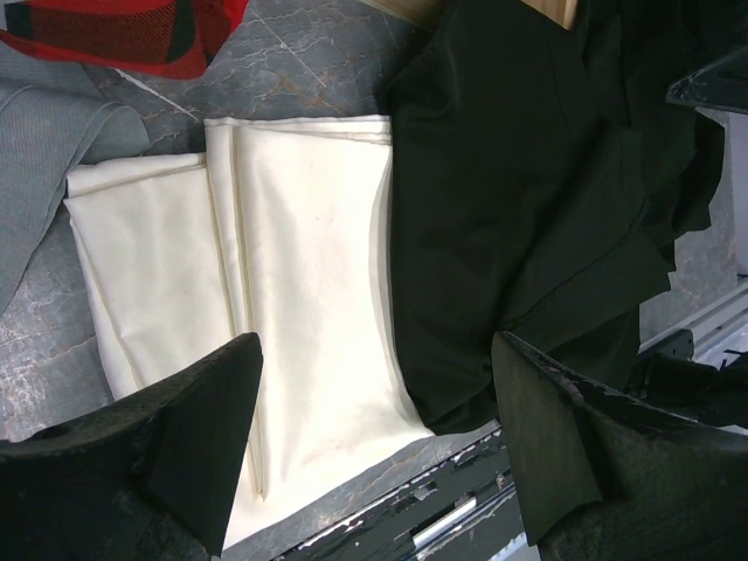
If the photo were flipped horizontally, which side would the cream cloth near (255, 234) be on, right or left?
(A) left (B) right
B

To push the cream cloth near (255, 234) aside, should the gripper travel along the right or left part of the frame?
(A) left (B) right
A

